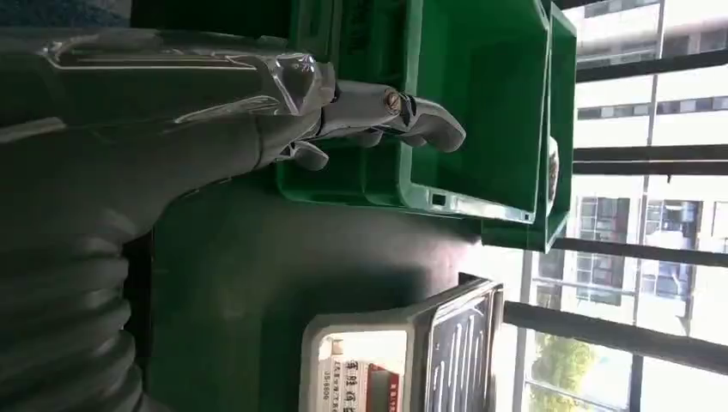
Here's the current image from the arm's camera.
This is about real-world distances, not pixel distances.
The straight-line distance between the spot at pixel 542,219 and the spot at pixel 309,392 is 0.456 m.
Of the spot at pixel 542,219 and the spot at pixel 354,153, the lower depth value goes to the spot at pixel 354,153.
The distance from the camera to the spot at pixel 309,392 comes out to 0.287 m.
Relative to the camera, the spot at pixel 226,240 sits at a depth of 0.255 m.
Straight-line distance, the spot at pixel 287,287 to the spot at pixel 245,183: 0.093 m.
